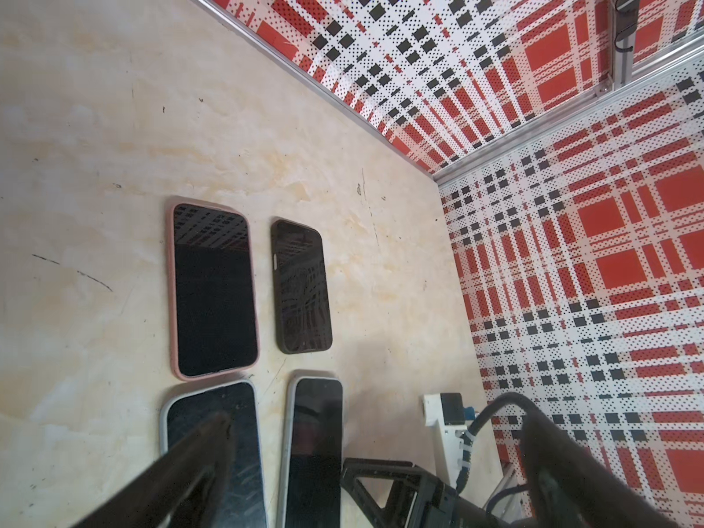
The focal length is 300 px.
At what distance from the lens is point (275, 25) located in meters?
0.478

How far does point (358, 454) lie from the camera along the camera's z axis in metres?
0.368

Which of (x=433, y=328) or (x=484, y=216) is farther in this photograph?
(x=484, y=216)

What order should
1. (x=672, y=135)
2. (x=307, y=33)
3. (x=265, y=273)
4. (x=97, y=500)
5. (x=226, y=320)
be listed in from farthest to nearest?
(x=672, y=135)
(x=307, y=33)
(x=265, y=273)
(x=226, y=320)
(x=97, y=500)

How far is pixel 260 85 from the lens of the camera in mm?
420

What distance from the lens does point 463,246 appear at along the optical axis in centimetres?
83.0

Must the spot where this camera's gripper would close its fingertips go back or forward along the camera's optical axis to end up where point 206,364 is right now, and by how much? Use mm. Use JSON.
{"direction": "forward", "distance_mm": 170}

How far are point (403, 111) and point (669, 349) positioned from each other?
70.2cm

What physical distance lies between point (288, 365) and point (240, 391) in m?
0.064

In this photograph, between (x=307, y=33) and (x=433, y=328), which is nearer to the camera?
(x=307, y=33)

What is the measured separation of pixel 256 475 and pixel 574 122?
0.889 meters

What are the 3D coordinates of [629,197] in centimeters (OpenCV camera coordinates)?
(59.8, -13.3, 58.8)

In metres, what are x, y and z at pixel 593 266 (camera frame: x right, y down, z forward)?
(0.542, 0.006, 0.620)

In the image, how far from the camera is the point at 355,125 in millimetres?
586

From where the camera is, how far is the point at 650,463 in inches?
20.92

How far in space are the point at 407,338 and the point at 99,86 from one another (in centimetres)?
47.6

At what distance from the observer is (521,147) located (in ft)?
2.462

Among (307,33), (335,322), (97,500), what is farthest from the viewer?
(307,33)

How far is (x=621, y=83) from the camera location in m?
0.583

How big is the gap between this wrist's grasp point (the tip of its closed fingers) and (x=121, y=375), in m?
0.222

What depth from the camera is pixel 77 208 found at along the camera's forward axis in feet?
0.788

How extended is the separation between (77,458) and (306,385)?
0.181 m

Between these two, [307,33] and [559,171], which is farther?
[559,171]

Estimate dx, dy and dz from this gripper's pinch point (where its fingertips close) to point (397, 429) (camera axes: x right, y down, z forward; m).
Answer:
(0.061, 0.175, 0.336)

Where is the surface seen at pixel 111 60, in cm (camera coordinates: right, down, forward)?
(-21.6, -17.3, 28.8)

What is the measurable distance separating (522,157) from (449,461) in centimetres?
72.5

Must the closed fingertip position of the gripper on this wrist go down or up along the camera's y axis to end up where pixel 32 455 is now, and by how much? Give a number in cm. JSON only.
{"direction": "down", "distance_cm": 5.5}
